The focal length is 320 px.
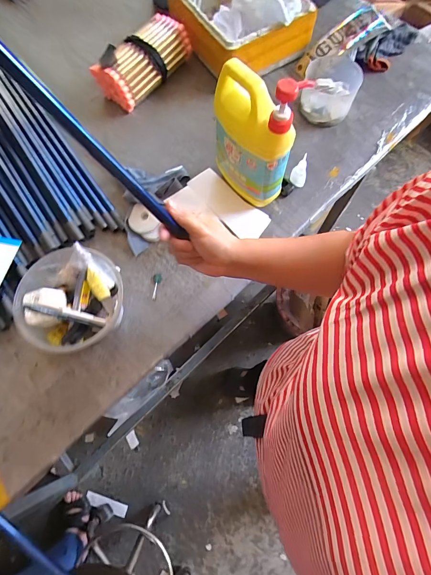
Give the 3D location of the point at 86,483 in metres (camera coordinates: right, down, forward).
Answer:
(-0.482, 0.730, 1.198)

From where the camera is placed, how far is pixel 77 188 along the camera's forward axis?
26.03 inches

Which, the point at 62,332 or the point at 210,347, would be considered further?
the point at 210,347

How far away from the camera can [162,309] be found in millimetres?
584

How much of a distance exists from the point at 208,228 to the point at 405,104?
0.65 metres

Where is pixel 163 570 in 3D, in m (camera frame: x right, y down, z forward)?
(-0.180, 0.984, 1.117)

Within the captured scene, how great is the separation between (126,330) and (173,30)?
0.70 metres

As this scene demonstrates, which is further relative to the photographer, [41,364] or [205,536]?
[205,536]

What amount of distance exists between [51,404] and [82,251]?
262mm

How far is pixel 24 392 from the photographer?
54.2 cm

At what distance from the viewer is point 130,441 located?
1.23m

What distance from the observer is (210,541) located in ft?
3.75

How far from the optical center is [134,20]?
80.0 centimetres

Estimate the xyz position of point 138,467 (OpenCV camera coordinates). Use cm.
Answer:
(-29.4, 68.5, 122.2)

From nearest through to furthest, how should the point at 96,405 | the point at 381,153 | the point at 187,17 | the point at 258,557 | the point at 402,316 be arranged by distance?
the point at 402,316 → the point at 96,405 → the point at 381,153 → the point at 187,17 → the point at 258,557

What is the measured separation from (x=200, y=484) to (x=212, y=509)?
94 mm

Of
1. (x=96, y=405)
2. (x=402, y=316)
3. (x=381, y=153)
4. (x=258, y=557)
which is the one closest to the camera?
(x=402, y=316)

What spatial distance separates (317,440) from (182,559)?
3.998ft

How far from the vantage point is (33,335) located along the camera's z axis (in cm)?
48.0

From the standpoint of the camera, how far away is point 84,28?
0.80 m

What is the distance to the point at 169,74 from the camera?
780 millimetres

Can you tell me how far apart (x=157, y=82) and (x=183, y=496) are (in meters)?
1.33

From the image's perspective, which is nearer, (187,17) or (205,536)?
(187,17)
